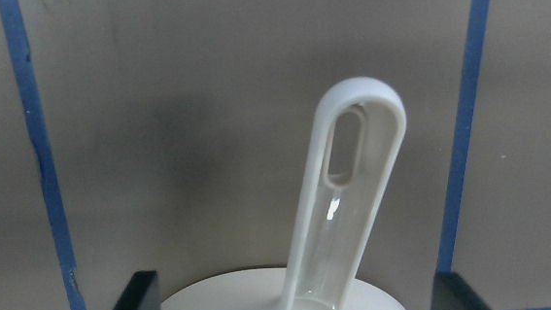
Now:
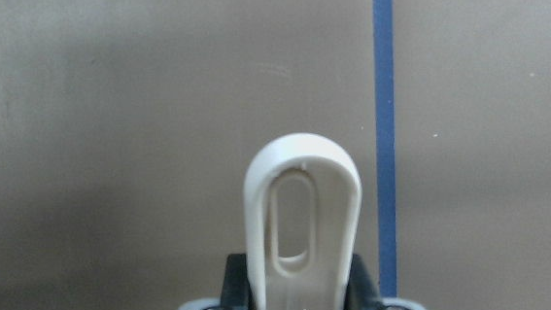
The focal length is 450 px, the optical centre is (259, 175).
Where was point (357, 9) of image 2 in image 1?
[450, 44]
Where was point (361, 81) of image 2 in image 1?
[445, 109]
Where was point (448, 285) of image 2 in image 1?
[495, 278]
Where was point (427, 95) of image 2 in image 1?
[503, 123]
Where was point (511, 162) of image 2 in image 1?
out of view
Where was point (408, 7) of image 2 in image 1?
[498, 43]
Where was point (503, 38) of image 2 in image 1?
out of view
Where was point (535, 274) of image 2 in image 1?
out of view
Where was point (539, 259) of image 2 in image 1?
out of view
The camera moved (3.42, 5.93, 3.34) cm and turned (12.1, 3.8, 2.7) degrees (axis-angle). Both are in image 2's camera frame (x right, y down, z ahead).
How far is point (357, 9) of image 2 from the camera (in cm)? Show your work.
In image 1: (450, 44)
Lens distortion: small
Without the rotation = (450, 44) rotated by (-12.1, -3.8, -2.7) degrees = (405, 137)
Shift in y = 137 - 9 = 128 px
Pixels from centre = 137 - 175 = -38 px
Depth = (focal length × move down - pixels from centre × move ahead) / shift = (450 × 5.93 - (-38) × 3.34) / 128 = (2668.5 - (-126.92)) / 128 = 2795.42 / 128 = 21.8 cm
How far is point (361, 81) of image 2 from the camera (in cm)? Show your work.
In image 1: (445, 109)
Lens distortion: small
Without the rotation = (445, 109) rotated by (-12.1, -3.8, -2.7) degrees = (408, 197)
Shift in y = 197 - 81 = 116 px
Pixels from centre = 197 - 175 = 22 px
Depth = (focal length × move down - pixels from centre × move ahead) / shift = (450 × 5.93 - 22 × 3.34) / 116 = (2668.5 - 73.48) / 116 = 2595.02 / 116 = 22.4 cm
